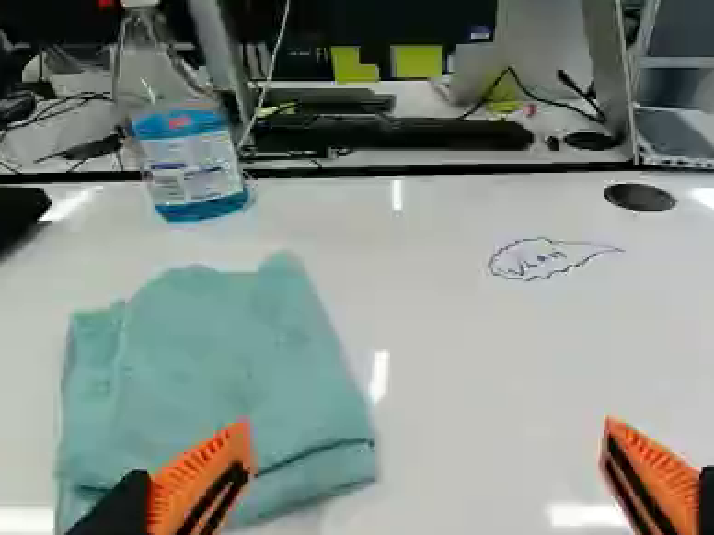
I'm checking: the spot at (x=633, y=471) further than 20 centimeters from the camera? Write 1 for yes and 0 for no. 0
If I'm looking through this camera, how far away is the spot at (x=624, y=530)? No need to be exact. Approx. 19 centimeters.
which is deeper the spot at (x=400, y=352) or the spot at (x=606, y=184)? The spot at (x=606, y=184).
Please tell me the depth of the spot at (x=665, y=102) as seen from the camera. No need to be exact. Approx. 229 centimeters.
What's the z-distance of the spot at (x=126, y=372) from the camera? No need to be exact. Approx. 31 centimeters.
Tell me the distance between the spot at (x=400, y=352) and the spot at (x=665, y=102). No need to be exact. Approx. 272 centimeters.
